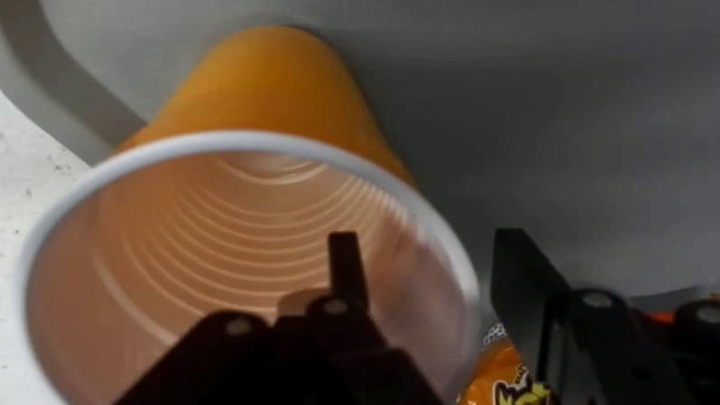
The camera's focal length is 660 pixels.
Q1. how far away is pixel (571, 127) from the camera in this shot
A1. 24.5 cm, roughly.

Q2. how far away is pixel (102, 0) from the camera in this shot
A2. 20.6 cm, roughly.

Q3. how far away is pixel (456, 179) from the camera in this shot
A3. 25.3 cm, roughly.

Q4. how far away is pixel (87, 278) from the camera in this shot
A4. 14.7 cm, roughly.

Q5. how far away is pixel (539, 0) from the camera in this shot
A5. 21.9 cm, roughly.

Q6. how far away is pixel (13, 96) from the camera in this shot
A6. 20.5 cm, roughly.

